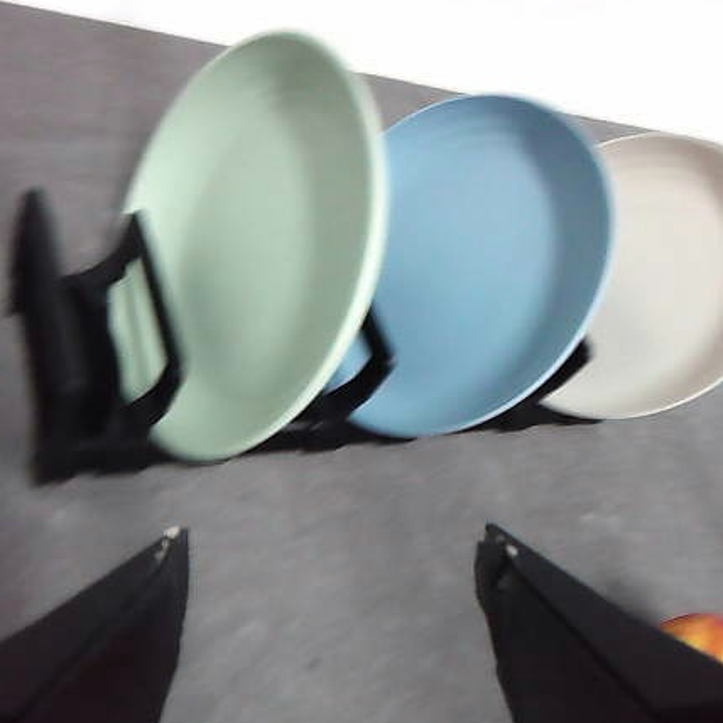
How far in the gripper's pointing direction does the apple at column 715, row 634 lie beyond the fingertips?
237 mm.
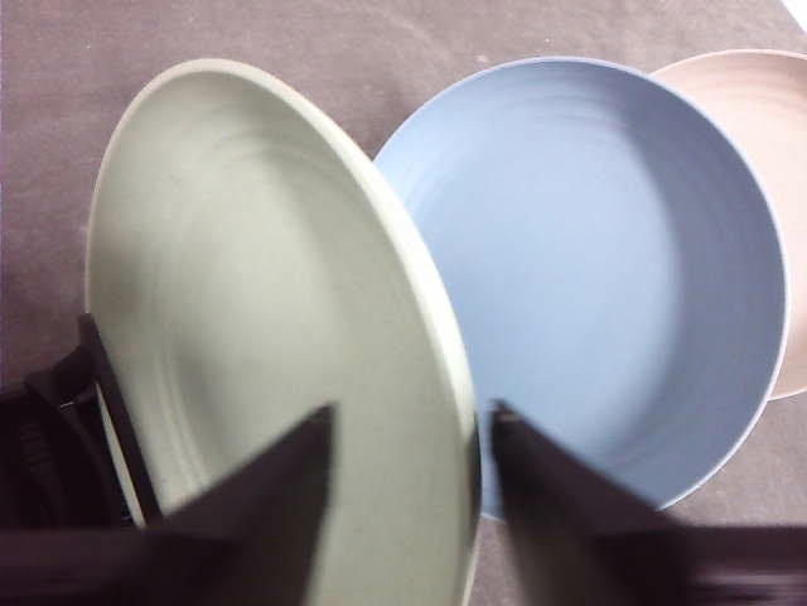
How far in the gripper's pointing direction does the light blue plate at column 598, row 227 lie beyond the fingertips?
123 mm.
